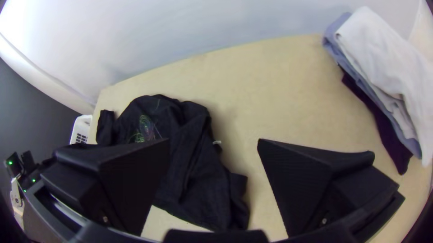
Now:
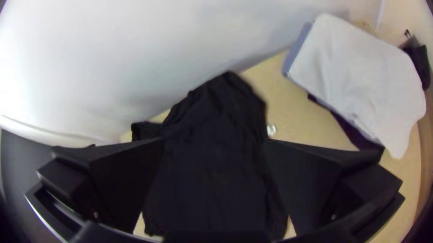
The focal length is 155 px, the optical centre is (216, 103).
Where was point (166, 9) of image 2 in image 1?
out of view
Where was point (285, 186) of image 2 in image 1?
on the gripper
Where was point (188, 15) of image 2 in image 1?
out of view
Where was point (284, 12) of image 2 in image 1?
[324, 0]
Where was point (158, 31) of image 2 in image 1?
out of view
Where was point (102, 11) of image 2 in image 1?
out of view
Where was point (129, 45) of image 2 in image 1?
out of view
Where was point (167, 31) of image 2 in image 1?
out of view
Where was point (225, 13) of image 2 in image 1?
out of view
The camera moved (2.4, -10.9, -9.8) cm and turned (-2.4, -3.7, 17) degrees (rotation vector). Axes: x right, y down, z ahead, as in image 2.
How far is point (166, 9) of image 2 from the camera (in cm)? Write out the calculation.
Match in image 1: out of view, so can't triangulate
Depth: about 28.0 cm
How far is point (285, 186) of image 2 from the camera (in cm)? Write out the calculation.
Match in image 1: it moves with the camera, so can't triangulate
Depth: about 7.3 cm
